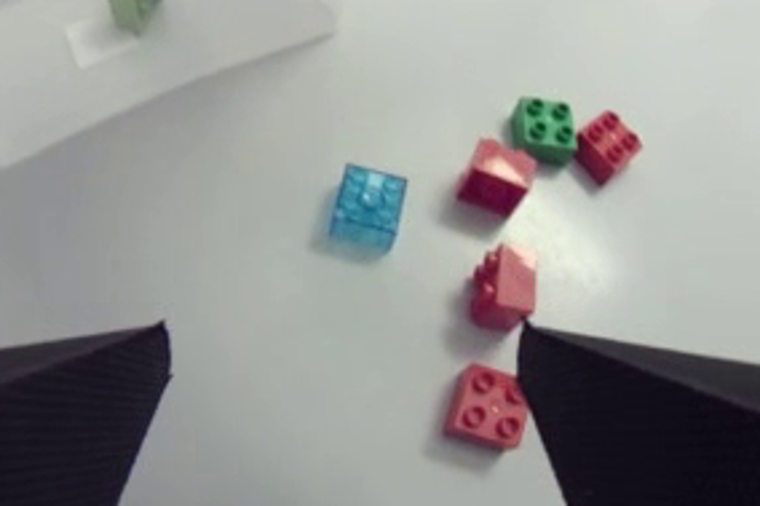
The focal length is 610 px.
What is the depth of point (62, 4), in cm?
23.0
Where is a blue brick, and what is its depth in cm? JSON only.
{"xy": [370, 196], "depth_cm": 28.9}
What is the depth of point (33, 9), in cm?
22.3
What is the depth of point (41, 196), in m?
0.293
